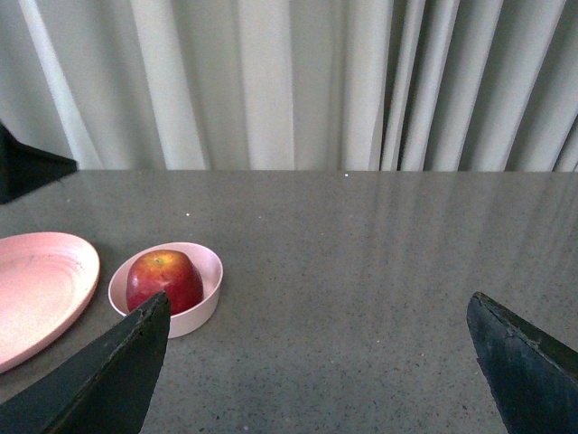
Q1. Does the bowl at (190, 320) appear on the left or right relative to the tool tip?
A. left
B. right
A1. A

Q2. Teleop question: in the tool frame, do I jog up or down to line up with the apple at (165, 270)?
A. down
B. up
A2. A

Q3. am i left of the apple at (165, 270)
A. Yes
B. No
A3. B

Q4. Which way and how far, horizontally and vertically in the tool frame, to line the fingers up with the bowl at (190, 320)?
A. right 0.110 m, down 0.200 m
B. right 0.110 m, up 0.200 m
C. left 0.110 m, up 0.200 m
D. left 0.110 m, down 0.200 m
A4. D

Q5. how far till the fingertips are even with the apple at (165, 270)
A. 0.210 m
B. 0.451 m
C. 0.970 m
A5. A

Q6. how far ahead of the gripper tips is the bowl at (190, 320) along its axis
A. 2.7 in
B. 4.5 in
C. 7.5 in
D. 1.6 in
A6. C

